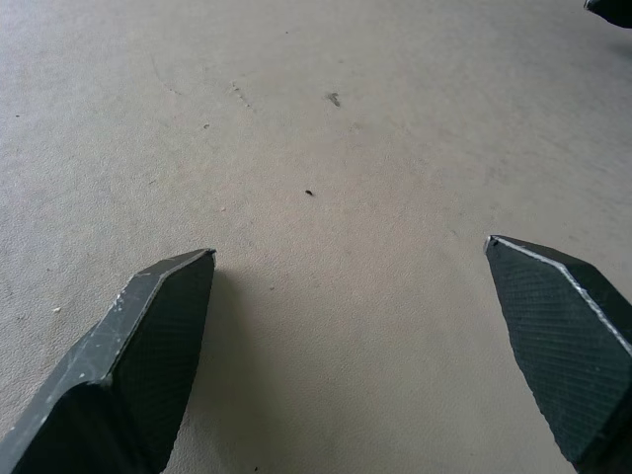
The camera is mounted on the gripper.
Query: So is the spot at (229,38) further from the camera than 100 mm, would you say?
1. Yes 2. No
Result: 1
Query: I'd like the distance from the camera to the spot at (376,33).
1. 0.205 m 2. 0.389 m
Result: 1
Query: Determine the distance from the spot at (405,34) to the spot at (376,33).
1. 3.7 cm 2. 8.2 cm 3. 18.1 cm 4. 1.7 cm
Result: 4
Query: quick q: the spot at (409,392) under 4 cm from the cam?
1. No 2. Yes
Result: 1
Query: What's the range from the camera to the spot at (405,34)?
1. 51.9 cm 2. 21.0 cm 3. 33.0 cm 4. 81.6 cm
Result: 2
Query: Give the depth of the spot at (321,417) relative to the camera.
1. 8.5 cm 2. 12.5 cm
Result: 1
